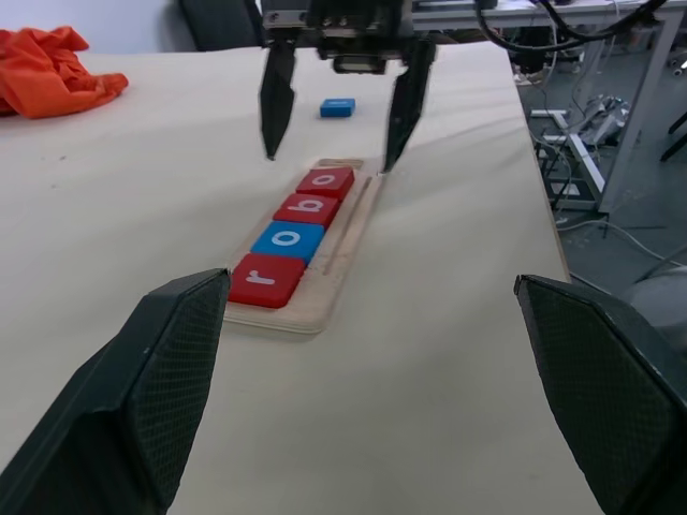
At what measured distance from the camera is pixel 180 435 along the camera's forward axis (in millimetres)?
71

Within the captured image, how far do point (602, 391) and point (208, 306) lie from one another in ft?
0.236

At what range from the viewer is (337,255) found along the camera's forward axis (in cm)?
19.7

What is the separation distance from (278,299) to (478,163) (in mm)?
181

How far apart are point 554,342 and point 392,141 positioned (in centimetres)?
18.5

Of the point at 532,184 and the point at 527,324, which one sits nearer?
the point at 527,324

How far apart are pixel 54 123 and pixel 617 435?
525mm

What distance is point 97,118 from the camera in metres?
0.435

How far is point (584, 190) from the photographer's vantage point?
1.453 metres

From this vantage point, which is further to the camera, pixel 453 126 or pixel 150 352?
pixel 453 126

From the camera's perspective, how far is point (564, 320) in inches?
3.17

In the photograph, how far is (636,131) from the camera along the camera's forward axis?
1.204 metres

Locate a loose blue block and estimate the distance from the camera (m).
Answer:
[338,105], 0.364 m

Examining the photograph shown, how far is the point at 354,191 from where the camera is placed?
0.248 meters

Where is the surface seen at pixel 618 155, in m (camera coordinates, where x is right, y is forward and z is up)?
(0.830, 1.255, 0.325)

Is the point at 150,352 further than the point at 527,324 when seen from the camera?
No

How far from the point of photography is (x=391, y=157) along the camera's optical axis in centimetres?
25.3

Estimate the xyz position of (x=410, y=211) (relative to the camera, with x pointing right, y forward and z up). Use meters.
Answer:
(0.038, 0.242, 0.029)
